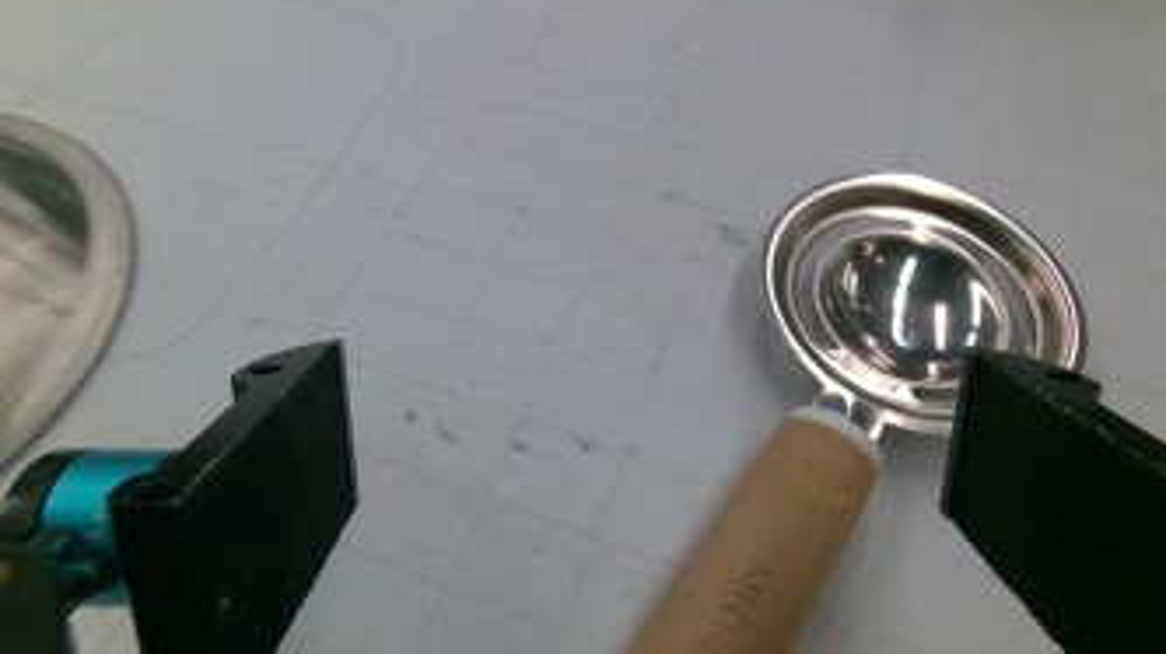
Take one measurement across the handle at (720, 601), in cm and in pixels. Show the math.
Real size: about 2.3 cm
Endpoints: (676, 574), (792, 646)
Size in pixels = sqrt((792 - 676)^2 + (646 - 574)^2) = 137 px
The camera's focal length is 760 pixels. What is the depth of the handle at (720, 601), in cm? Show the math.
Distance = focal length * real size / size in pixels = 760 * 2.3 / 137 = 12.8 cm
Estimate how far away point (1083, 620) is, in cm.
7.8
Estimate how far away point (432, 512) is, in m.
0.156
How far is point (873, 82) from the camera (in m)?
0.241
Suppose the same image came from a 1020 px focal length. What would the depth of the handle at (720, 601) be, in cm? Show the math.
Distance = focal length * real size / size in pixels = 1020 * 2.3 / 137 = 17.1 cm
